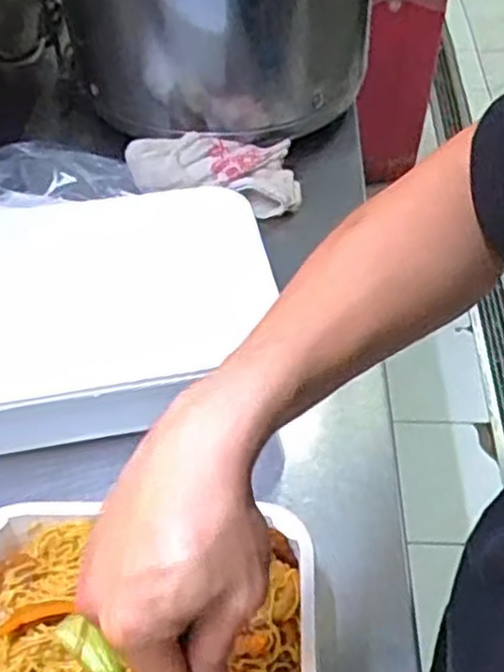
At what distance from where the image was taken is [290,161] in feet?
2.720

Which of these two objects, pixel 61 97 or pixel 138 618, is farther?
pixel 61 97

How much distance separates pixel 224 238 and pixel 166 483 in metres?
0.463

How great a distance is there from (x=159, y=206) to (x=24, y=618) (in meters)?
0.399

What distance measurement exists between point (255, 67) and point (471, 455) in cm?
105.4

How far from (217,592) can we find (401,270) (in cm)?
17.3

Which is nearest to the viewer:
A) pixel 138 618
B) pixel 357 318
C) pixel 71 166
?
pixel 138 618

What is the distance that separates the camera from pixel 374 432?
0.589 m

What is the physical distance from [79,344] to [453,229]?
0.490 m

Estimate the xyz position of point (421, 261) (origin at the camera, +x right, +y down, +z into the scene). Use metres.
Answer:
(0.084, -0.037, 0.366)

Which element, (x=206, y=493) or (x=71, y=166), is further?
(x=71, y=166)

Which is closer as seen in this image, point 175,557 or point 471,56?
point 175,557

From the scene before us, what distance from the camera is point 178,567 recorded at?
29.4 centimetres

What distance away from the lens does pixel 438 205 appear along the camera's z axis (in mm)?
376

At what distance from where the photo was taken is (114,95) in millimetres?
938

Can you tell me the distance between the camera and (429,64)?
6.078 ft

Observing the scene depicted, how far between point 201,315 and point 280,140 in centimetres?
23.0

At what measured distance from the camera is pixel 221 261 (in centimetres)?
75.7

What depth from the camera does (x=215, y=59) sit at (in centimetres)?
93.1

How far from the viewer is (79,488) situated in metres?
0.590

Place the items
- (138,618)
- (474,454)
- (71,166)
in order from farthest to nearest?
(474,454) > (71,166) > (138,618)

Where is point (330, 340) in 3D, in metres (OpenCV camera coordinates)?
(0.037, 0.002, 0.346)

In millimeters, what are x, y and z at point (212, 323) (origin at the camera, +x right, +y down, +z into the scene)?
(-41, -13, 783)
